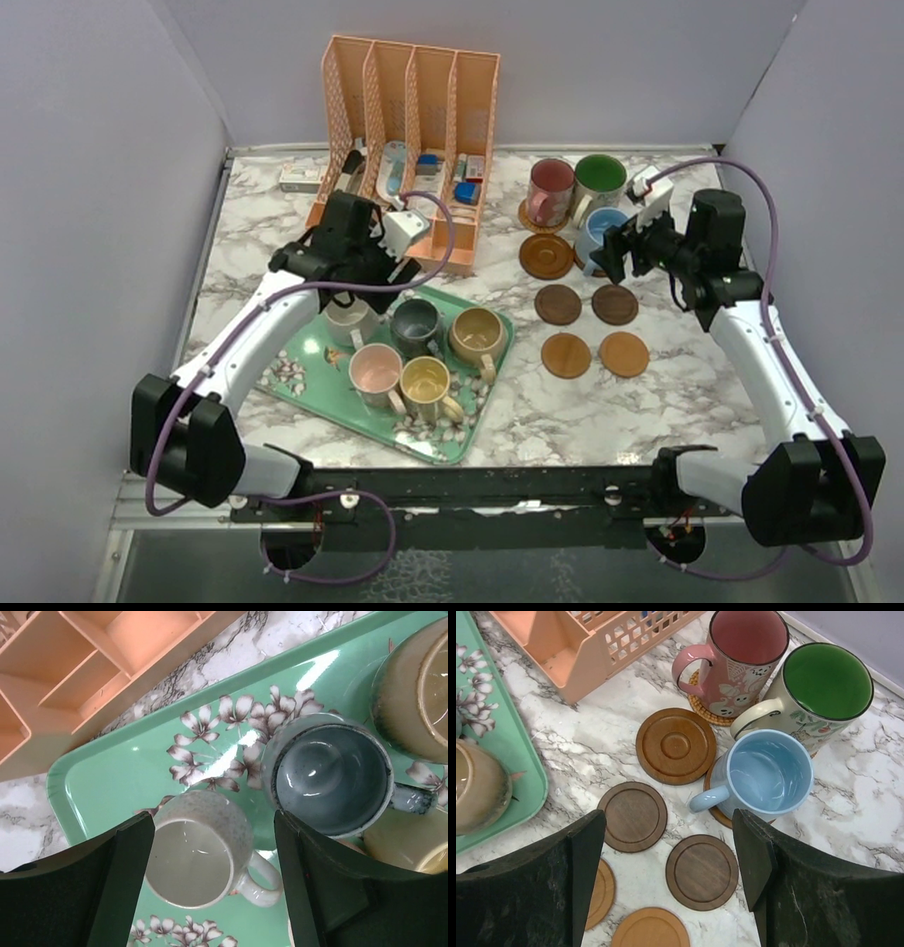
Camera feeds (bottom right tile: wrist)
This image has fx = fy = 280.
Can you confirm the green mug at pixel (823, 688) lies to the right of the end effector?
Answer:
Yes.
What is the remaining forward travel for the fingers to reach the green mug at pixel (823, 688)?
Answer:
Estimated 0.230 metres.
